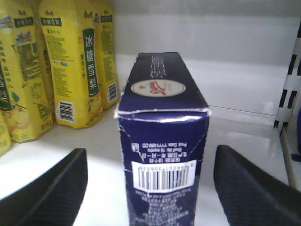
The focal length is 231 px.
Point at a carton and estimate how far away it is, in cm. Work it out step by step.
Pixel: (161, 155)
Edge pixels: (120, 139), (206, 139)
Span in pixels = 206 − 120 = 86 px
True span ≈ 3.9 cm
Distance = focal length × true span ÷ span in pixels = 231 × 3.9 ÷ 86 = 10.5 cm
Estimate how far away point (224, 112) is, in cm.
37.4
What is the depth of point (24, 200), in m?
0.068
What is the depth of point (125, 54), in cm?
39.8
